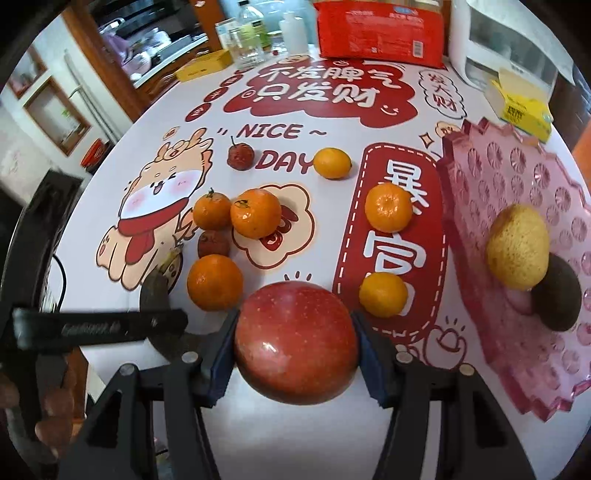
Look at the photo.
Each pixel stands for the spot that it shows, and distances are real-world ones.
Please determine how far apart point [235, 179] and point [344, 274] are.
0.163 meters.
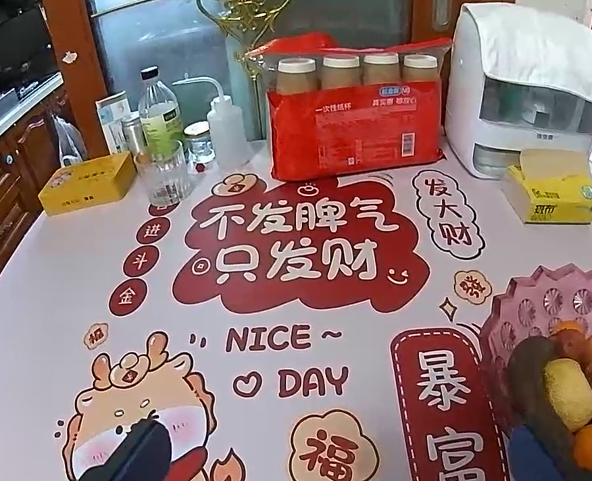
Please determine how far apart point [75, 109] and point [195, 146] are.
0.297 meters.
